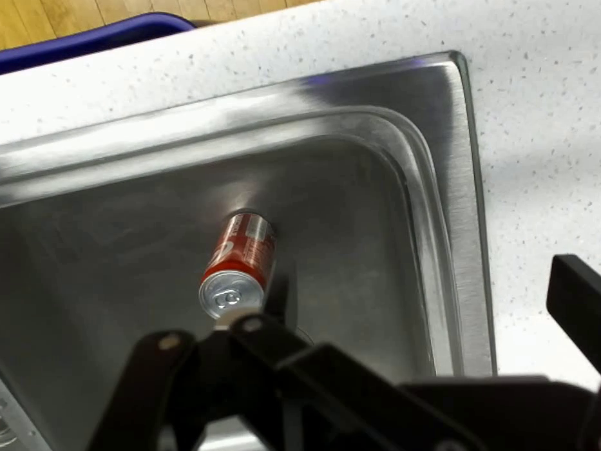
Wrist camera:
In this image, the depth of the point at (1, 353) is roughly 42.2 centimeters.
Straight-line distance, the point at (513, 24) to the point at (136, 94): 22.0 centimeters.
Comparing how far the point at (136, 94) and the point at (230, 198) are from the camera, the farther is the point at (230, 198).
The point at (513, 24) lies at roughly 26.4 centimeters from the camera.
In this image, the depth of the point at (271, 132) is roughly 28.4 centimeters.
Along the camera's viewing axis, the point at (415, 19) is 26.0 centimeters out.
